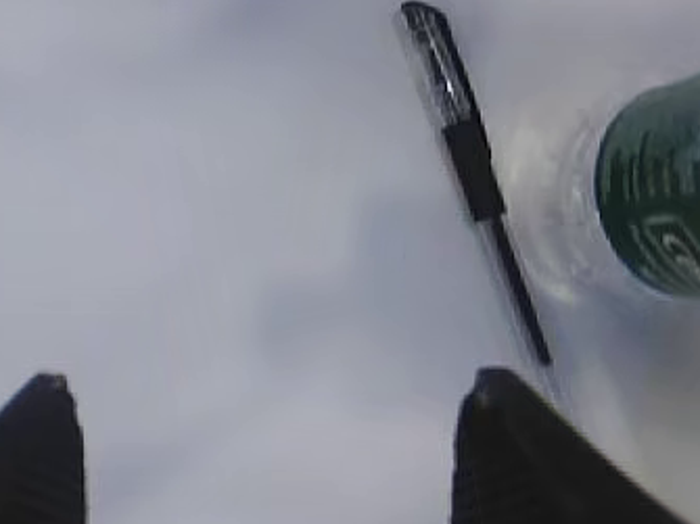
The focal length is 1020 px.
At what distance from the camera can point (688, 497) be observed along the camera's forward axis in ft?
1.089

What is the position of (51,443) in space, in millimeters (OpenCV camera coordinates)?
(-29, 18, 100)

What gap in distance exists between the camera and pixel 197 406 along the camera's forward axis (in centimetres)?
29.5

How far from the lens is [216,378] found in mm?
296

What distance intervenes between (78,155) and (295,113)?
6.6 cm

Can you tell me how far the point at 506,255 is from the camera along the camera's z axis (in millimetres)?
319

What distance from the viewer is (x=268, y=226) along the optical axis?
303 millimetres

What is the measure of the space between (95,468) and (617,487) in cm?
21.8

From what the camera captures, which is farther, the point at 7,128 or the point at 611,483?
the point at 7,128

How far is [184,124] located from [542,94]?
0.374 feet

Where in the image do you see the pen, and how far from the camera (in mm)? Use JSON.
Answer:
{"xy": [471, 174], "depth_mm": 314}

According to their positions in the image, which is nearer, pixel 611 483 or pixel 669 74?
pixel 611 483

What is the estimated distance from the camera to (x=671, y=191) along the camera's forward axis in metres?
0.260

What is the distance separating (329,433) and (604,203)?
0.336 feet

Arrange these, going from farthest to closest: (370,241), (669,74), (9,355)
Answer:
(669,74), (370,241), (9,355)

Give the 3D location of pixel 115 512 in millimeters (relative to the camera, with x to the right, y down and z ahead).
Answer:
(-65, 69, 287)

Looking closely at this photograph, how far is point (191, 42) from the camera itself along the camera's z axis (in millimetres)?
301

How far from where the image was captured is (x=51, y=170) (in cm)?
28.8
